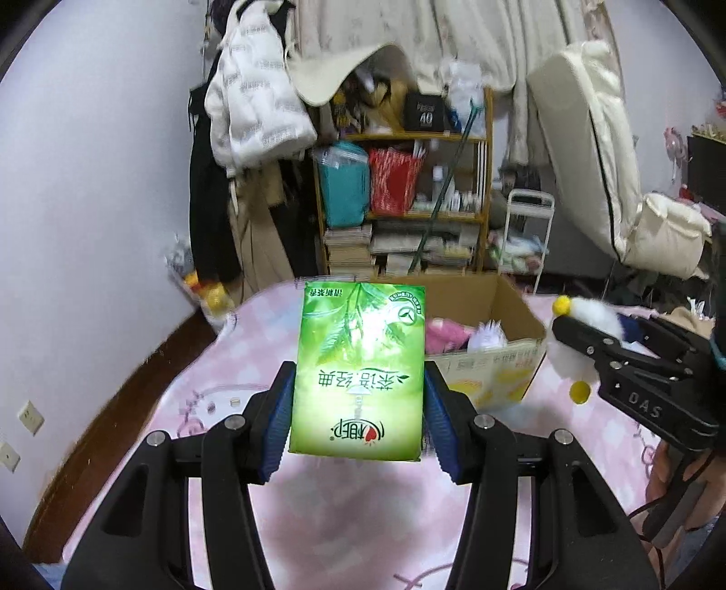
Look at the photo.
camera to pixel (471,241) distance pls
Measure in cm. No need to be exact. Approximately 113cm.
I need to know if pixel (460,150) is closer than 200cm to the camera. Yes.
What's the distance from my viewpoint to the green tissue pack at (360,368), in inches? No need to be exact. Roughly 4in from the viewpoint.
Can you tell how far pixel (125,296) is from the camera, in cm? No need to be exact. Around 78cm.
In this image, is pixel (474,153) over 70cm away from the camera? Yes.
